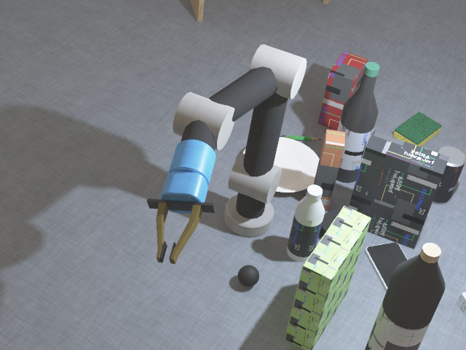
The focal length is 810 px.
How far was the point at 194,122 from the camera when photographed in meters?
1.383

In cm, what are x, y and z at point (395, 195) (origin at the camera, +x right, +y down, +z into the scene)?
(33.1, 4.2, 164.7)

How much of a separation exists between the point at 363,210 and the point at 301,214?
0.193m

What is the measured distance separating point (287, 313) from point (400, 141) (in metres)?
0.411

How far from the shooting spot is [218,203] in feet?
5.767

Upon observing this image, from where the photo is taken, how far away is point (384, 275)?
1645 millimetres

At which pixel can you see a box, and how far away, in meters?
(326,278), 1.356 meters

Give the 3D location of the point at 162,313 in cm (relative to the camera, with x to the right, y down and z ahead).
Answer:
(-13.4, 26.4, 153.1)

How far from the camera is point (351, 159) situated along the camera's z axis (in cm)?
179.5

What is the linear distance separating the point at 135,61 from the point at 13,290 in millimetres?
780

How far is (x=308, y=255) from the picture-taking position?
5.412 feet

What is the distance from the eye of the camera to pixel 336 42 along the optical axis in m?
2.257

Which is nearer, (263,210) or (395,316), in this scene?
(395,316)

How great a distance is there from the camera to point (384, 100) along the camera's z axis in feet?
6.838

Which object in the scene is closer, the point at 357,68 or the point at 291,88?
the point at 291,88

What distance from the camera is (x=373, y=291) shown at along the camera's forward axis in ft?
5.324

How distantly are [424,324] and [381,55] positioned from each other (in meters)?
1.049

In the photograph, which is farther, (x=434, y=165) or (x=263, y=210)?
(x=263, y=210)
